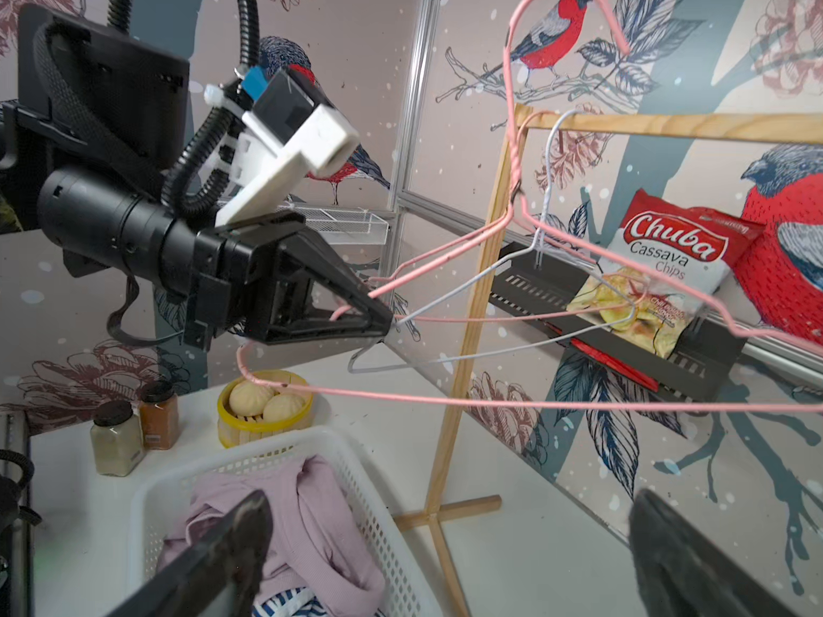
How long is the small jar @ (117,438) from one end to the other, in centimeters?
11 cm.
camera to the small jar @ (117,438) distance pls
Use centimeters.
53 cm.
